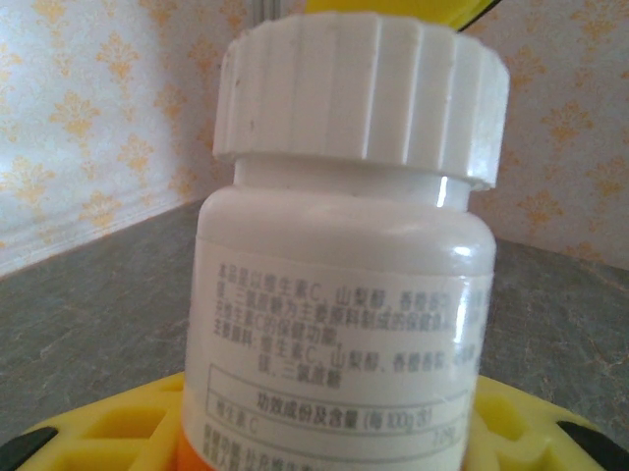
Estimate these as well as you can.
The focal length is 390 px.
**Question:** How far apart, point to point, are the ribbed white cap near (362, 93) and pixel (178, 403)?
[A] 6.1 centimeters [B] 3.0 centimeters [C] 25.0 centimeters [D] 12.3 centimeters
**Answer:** [A] 6.1 centimeters

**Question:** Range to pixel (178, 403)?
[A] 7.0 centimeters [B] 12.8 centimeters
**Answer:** [A] 7.0 centimeters

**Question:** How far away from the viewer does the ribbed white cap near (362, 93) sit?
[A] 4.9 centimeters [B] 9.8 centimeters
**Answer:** [A] 4.9 centimeters

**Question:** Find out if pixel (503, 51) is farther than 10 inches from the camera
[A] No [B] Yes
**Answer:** [B] Yes

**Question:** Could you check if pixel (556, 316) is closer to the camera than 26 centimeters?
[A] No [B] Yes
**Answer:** [A] No

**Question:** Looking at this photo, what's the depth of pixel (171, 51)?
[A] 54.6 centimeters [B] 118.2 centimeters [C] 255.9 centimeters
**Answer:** [A] 54.6 centimeters

